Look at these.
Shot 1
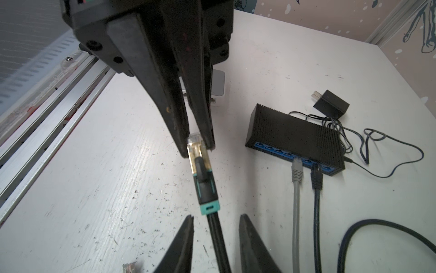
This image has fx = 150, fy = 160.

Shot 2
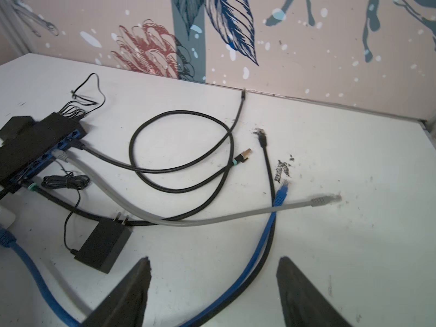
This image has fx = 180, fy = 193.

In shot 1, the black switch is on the right.
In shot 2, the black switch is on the left.
